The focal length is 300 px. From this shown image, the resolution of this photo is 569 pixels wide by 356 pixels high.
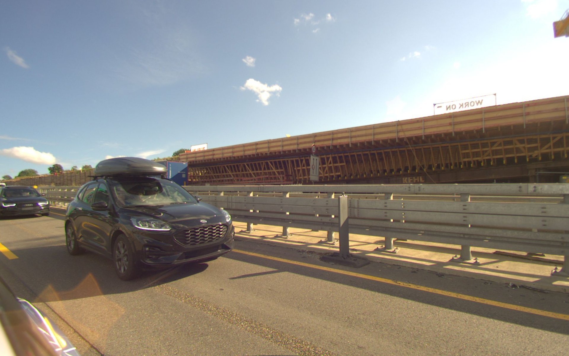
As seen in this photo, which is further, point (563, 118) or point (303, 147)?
point (303, 147)

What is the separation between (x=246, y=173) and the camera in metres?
34.7

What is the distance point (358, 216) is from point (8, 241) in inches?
372

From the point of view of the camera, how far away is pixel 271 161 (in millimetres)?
31613

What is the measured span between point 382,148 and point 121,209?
2167cm

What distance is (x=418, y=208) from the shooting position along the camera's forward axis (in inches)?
212

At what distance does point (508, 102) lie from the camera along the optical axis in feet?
56.7

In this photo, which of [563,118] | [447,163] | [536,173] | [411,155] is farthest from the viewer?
[411,155]

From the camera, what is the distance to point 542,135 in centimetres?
1793

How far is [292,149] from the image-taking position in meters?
27.5

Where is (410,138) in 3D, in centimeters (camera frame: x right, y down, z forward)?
(935, -271, 2127)

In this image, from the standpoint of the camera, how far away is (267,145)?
29608 mm

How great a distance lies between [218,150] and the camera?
34490 mm

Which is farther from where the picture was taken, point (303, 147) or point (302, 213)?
point (303, 147)

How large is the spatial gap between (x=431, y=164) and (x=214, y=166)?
2485cm

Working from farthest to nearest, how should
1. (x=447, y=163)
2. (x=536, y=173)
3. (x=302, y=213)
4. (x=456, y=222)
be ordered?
(x=447, y=163)
(x=536, y=173)
(x=302, y=213)
(x=456, y=222)

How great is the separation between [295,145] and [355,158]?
18.2ft

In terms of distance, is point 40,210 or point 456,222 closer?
point 456,222

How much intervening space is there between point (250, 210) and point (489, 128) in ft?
56.9

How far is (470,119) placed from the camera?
61.1 ft

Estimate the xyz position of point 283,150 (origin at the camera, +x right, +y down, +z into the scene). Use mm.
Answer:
(284, -2455, 28176)

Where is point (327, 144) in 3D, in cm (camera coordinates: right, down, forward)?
(400, -265, 2511)

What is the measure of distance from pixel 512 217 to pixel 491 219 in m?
0.27
